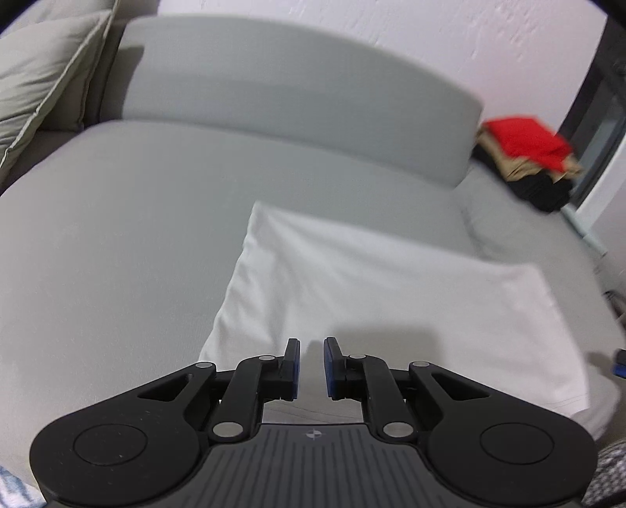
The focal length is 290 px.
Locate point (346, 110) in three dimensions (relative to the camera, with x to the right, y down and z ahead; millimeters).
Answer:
(71, -327, 512)

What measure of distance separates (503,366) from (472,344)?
0.165 ft

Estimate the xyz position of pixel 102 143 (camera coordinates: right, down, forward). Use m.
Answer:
(-0.402, -0.250, 0.408)

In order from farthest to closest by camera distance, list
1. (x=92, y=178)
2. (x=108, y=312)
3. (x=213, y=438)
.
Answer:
(x=92, y=178) → (x=108, y=312) → (x=213, y=438)

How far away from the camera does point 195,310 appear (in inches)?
9.62

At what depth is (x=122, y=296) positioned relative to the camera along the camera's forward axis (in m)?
0.230

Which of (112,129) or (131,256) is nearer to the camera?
(131,256)

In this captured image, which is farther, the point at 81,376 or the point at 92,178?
the point at 92,178

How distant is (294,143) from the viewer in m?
0.541

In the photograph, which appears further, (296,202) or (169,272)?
(296,202)

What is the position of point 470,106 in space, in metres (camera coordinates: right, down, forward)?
(0.362, -0.382, 0.506)

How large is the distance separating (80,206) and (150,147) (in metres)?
0.197

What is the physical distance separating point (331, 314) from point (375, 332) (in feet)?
0.155

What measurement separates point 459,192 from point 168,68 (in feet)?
2.312

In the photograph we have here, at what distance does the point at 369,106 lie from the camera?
508 millimetres

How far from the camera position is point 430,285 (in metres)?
0.350

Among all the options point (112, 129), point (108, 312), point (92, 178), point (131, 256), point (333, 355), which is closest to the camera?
point (333, 355)

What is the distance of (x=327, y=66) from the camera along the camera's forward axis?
0.473m

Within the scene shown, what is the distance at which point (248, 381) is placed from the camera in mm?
84

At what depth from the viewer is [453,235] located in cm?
46.4

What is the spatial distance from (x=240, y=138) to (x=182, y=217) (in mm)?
273

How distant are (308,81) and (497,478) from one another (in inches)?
24.26

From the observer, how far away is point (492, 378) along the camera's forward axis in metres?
0.262
